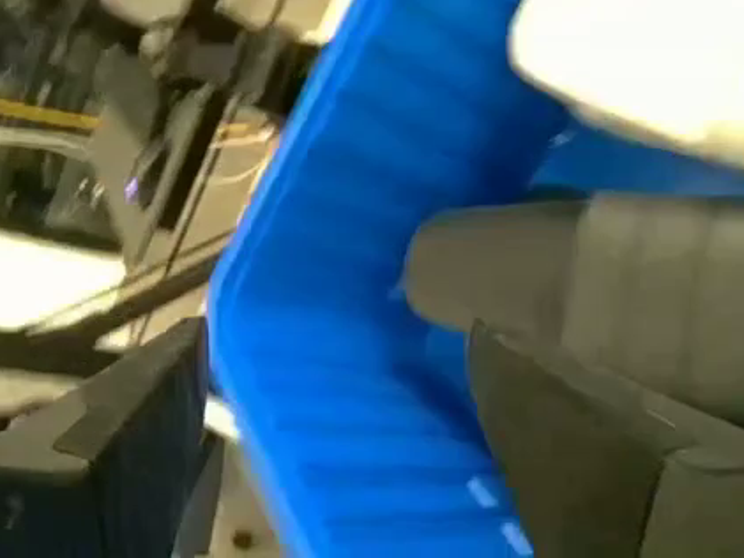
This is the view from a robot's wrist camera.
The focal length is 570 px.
Prompt: Should the hand be moved left or right to match up with the white slide seen at column 686, row 29?
Response: right

Prompt: From the fingertips, how far forward (along the gripper axis) is the white slide seen at column 686, row 29, in meters? Number only.
Response: 0.174

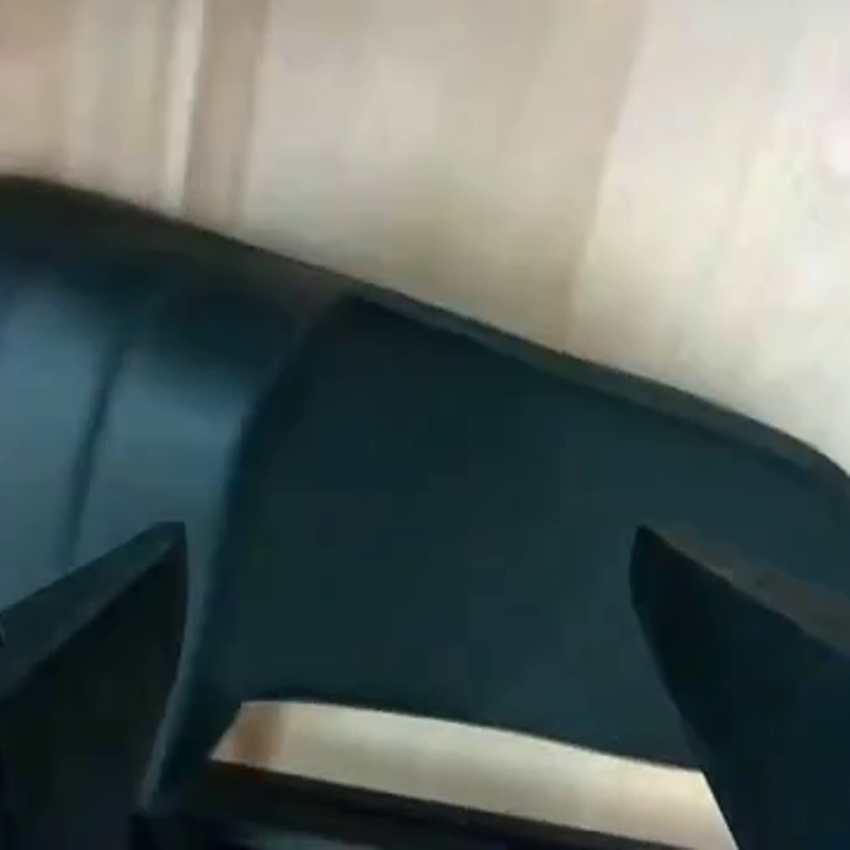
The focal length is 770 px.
Prompt: Should the hand be moved left or right to match up with the black slide seen at column 305, row 473?
Response: left

Prompt: From the fingertips, how far forward (along the gripper axis) is the black slide seen at column 305, row 473, in meters? Number only.
Response: 0.045

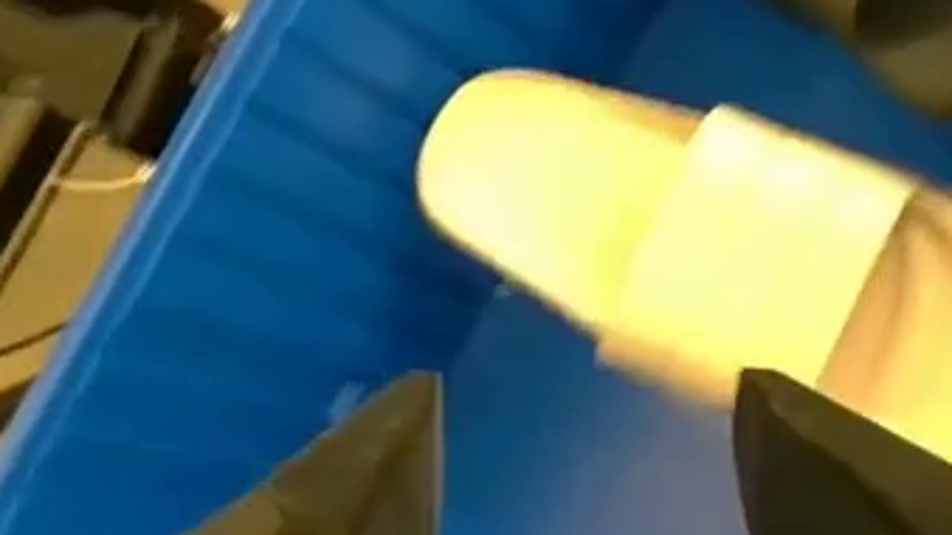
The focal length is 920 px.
Prompt: Should the hand be moved left or right to match up with the white slide?
Response: right

Prompt: From the fingertips, how far forward (along the gripper axis) is the white slide, in meters? Number only.
Response: 0.166

